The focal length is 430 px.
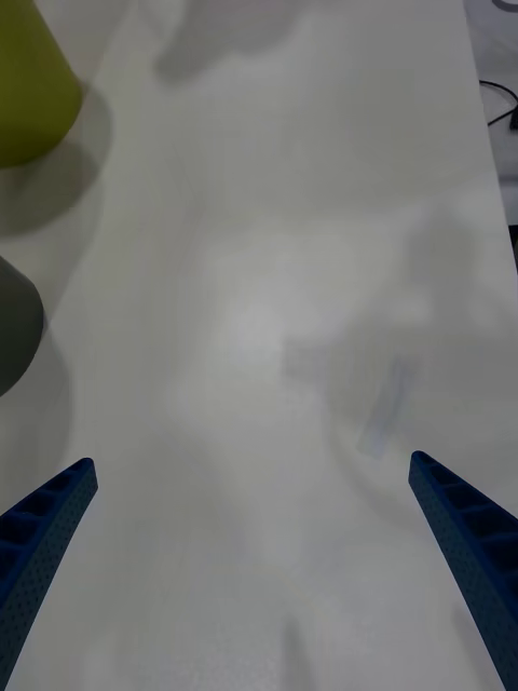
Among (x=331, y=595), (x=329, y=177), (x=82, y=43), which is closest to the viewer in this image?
(x=331, y=595)

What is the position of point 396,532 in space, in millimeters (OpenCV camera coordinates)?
(99, 132, 301)

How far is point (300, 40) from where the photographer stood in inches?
18.17

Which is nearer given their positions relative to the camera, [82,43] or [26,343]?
[26,343]

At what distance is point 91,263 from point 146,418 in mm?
178

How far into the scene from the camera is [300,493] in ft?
1.062

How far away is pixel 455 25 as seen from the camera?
1.410ft

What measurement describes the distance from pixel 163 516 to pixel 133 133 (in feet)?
1.333

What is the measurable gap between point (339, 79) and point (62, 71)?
309 millimetres

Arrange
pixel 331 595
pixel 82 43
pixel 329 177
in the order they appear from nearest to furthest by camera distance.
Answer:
pixel 331 595 → pixel 329 177 → pixel 82 43

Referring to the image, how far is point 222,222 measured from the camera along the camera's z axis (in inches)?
16.30

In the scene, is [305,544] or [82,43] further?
[82,43]

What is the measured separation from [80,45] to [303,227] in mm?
414

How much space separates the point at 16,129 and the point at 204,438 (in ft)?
1.275

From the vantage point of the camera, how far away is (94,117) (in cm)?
50.0

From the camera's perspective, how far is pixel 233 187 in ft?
1.390

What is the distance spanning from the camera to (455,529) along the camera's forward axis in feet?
0.365

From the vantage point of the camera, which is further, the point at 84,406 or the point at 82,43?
the point at 82,43

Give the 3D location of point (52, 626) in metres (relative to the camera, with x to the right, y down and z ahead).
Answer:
(-0.160, 0.217, 0.327)

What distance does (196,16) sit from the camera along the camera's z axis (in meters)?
0.508

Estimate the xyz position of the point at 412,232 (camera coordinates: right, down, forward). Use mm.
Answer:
(136, -101, 371)

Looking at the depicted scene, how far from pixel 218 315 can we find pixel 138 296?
0.085 m

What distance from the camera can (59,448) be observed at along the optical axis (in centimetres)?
38.0
